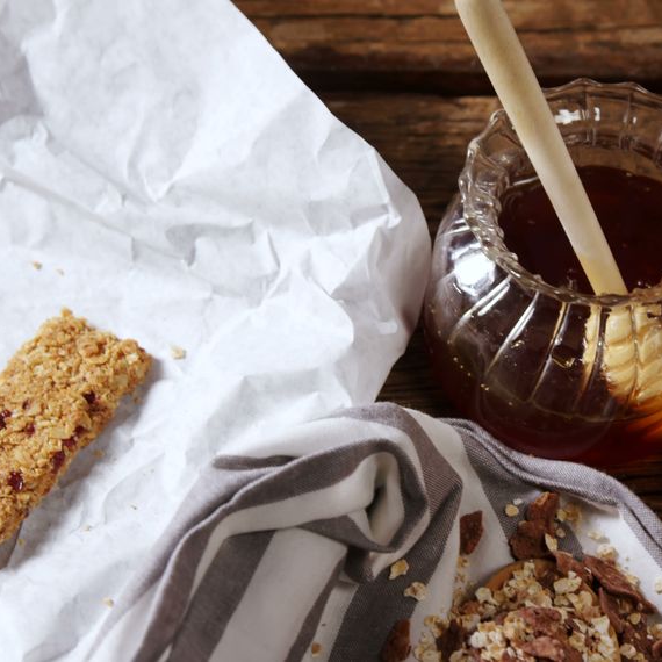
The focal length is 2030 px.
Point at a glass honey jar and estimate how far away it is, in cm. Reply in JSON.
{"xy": [552, 310], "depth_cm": 56.8}
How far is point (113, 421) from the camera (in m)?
0.602
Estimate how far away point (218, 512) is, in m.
0.535
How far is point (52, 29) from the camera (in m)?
0.635
